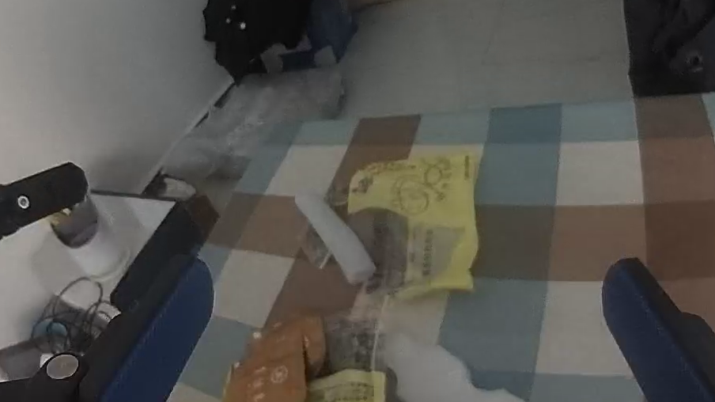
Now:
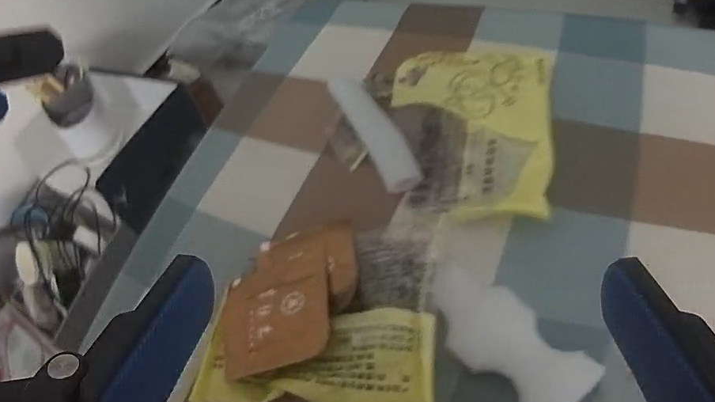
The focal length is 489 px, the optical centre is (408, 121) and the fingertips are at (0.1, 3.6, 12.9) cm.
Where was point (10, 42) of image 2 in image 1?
[41, 182]
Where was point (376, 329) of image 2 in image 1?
[340, 386]
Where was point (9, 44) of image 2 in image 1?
[42, 185]
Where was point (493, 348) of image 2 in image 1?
[434, 394]
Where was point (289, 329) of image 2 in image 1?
[277, 394]
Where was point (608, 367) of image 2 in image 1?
[531, 401]
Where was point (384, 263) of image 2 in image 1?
[345, 337]
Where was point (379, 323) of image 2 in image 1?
[342, 382]
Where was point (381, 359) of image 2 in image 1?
out of view
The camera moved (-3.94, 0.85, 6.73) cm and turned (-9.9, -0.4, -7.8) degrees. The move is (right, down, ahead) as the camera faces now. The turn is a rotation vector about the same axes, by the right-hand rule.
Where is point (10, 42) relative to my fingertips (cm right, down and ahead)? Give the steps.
Same point in image 1: (41, 182)
Lens distortion: too large to triangulate
Depth: about 12.8 cm
Right of the camera: about -14.0 cm
Down from the camera: about -2.8 cm
Offset = (right, down, depth) - fingertips = (-14.0, -2.8, 12.8) - (0.1, 3.6, 12.9) = (-14.1, -6.4, -0.1) cm
Between the fingers? no
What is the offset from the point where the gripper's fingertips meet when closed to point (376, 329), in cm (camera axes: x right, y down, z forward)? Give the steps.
Same point in image 1: (340, 386)
Lens distortion: too large to triangulate
Depth: about 19.8 cm
Right of the camera: about -1.4 cm
Down from the camera: about 9.0 cm
Offset = (right, down, depth) - fingertips = (-1.4, 9.0, 19.8) - (0.1, 3.6, 12.9) = (-1.5, 5.4, 6.9) cm
Between the fingers? no
